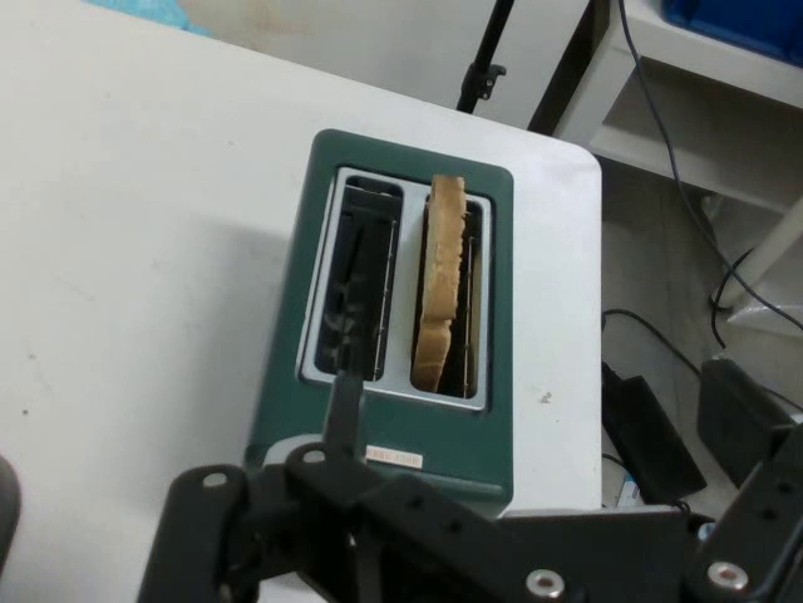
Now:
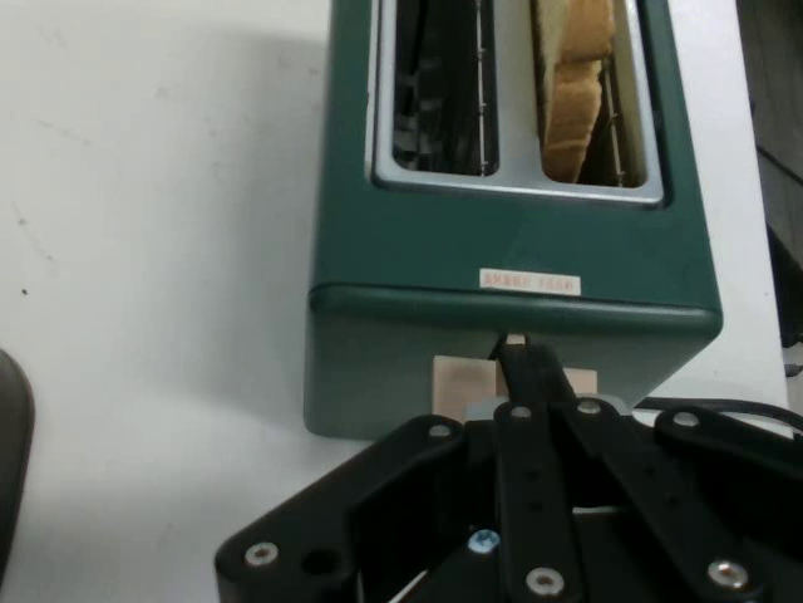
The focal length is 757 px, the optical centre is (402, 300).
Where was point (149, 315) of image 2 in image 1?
[120, 440]
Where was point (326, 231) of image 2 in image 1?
[264, 408]
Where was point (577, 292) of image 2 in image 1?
[420, 466]
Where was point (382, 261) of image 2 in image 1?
[297, 433]
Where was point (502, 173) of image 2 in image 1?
[384, 380]
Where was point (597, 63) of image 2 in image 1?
[449, 320]
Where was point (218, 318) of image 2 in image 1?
[173, 447]
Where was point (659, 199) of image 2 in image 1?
[482, 407]
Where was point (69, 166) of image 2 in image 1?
[75, 315]
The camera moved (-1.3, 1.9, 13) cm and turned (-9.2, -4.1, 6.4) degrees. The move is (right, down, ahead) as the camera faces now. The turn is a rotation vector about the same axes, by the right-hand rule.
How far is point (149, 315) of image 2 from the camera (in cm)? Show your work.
Same point in image 1: (120, 440)
Lens distortion: small
Corrected for the turn = (120, 440) rotated by (9.2, 4.1, -6.4) degrees = (195, 342)
Shift in x = 195 − 149 = 46 px
Pixels from centre = 195 − 402 = -207 px
Depth = (focal length × move right − pixels from centre × move ahead) ÷ shift = (757 × (-1.3) − (-207) × 13) ÷ 46 = (-984.1 − (-2691)) ÷ 46 = 1706.9 ÷ 46 = 37.1 cm
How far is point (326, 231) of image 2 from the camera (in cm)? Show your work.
Same point in image 1: (264, 408)
Lens distortion: small
Corrected for the turn = (264, 408) rotated by (9.2, 4.1, -6.4) degrees = (326, 297)
Shift in y = 297 − 231 = 66 px
Pixels from centre = 297 − 300 = -3 px
Depth = (focal length × move down − pixels from centre × move ahead) ÷ shift = (757 × 1.9 − (-3) × 13) ÷ 66 = (1438.3 − (-39)) ÷ 66 = 1477.3 ÷ 66 = 22.4 cm
